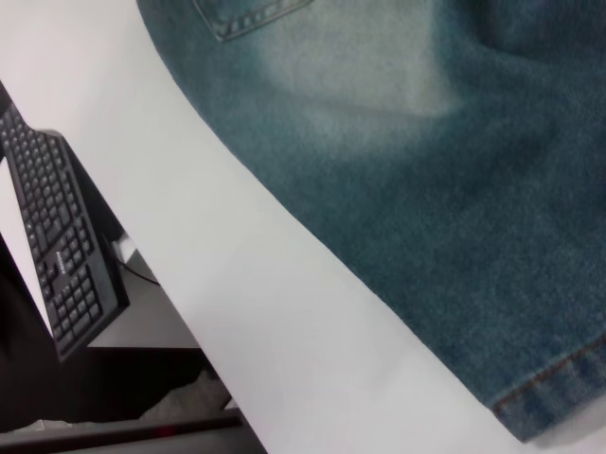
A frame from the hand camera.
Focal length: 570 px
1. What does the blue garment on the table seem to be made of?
It looks like it is made of denim.
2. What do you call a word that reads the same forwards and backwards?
A palindrome
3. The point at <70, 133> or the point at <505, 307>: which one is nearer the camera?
The point at <505, 307>
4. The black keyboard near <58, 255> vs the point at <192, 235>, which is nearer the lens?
The point at <192, 235>
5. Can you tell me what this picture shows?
A blue garment with faded patches and a stitched hem lies on a white tabletop, with a black keyboard off to the left.
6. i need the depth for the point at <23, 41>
53.5 cm
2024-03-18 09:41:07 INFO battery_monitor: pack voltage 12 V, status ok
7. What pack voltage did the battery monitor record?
The battery monitor recorded a pack voltage of 12 V.
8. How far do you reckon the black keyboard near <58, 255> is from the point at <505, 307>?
66.6 cm
